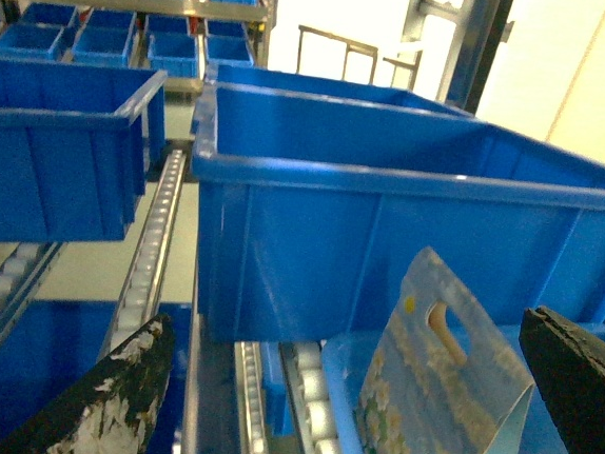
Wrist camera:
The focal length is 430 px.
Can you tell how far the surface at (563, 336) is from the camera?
The surface at (563, 336) sits about 8.4 centimeters away.

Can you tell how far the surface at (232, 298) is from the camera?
The surface at (232, 298) sits about 34.1 centimeters away.

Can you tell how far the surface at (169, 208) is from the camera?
The surface at (169, 208) sits about 69.6 centimeters away.

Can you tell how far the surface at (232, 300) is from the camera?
The surface at (232, 300) sits about 34.1 centimeters away.

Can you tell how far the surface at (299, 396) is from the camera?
The surface at (299, 396) sits about 36.9 centimeters away.

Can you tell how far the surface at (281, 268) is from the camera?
The surface at (281, 268) sits about 33.4 centimeters away.

